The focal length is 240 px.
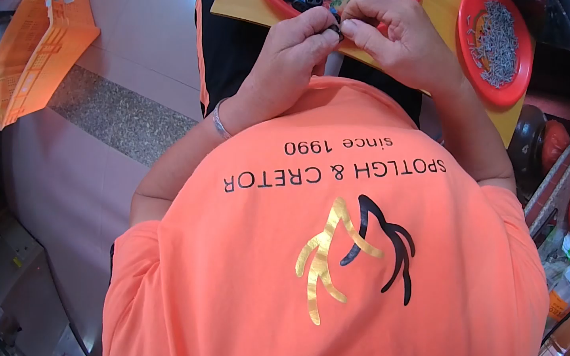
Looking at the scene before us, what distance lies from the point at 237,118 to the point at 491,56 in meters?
0.44

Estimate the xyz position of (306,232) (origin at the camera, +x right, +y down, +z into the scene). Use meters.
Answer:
(0.013, 0.034, 0.150)

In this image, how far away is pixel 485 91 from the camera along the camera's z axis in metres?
0.29

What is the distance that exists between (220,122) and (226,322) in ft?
0.57

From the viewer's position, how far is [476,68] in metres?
0.28

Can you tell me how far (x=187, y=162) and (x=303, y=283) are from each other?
17.9 cm

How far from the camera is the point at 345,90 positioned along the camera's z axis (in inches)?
9.92

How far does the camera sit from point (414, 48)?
0.15 metres

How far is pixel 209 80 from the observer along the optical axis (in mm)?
373

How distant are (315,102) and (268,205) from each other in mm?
122

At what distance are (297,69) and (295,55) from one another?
1.2cm

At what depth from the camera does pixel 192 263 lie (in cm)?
14.0

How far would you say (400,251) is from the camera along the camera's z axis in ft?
0.44

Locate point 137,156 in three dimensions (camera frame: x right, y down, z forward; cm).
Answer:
(-63.7, -8.7, 89.9)

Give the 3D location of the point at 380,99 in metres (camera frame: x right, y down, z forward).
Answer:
(0.117, -0.099, 0.275)

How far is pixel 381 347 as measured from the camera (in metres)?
0.11

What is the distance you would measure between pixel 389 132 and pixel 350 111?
4.7cm

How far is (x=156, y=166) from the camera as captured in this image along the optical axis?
0.899ft
